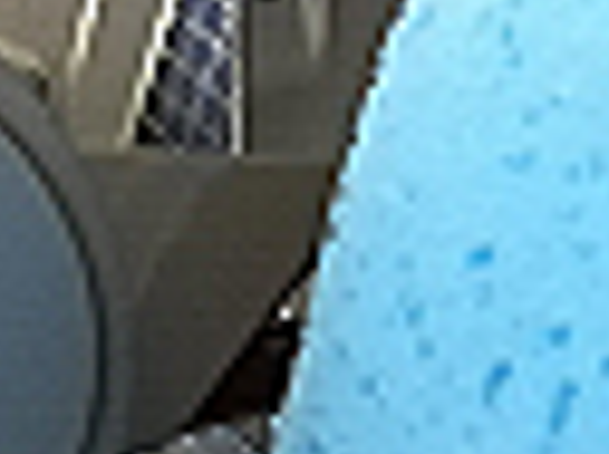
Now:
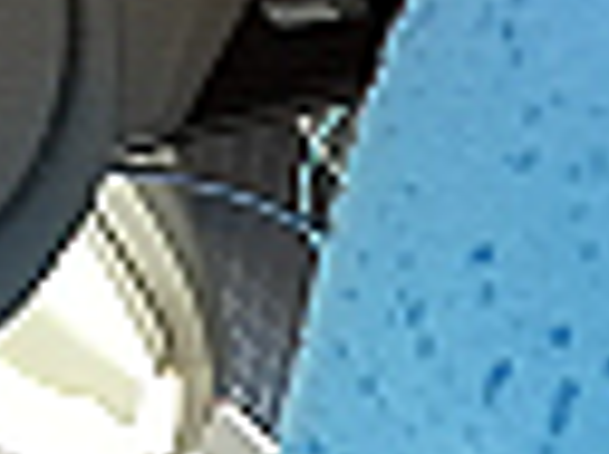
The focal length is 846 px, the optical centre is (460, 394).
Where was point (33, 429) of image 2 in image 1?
out of view
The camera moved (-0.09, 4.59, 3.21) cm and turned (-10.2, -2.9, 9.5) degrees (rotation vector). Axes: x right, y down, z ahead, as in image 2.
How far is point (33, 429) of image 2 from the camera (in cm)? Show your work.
Same point in image 1: out of view, so can't triangulate
Estimated depth ≈ 78.6 cm
